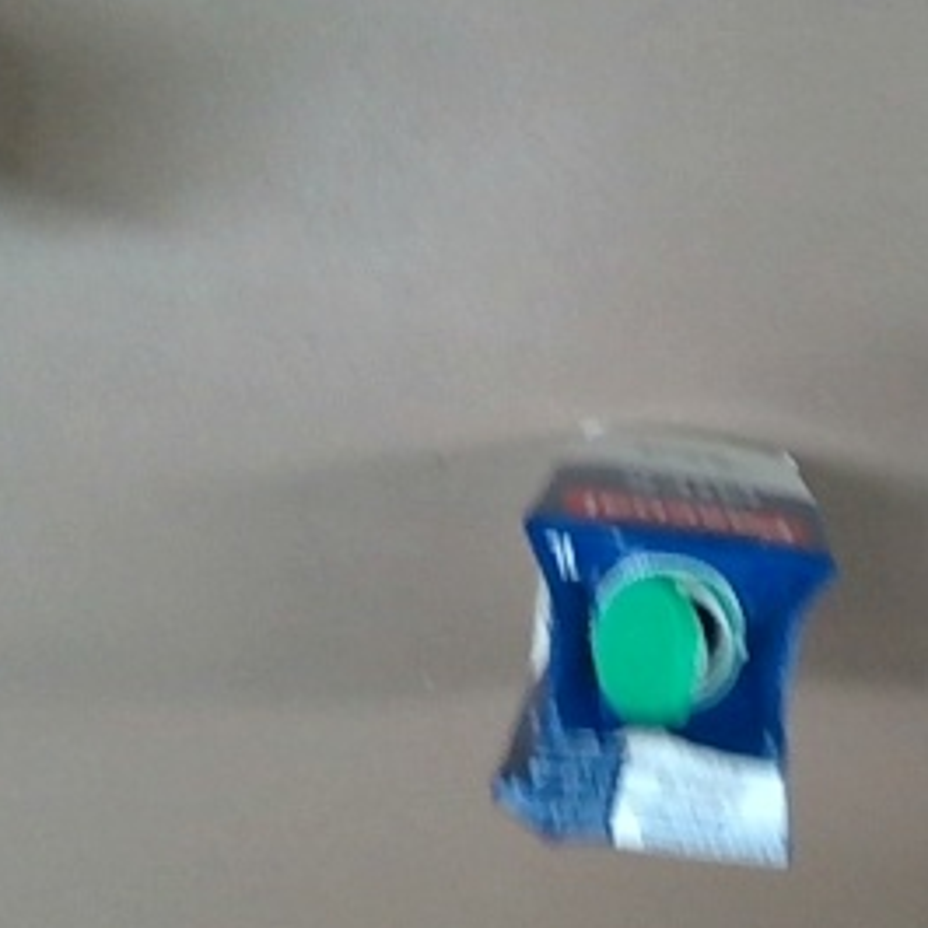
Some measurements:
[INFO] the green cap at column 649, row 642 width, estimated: 0.025 m
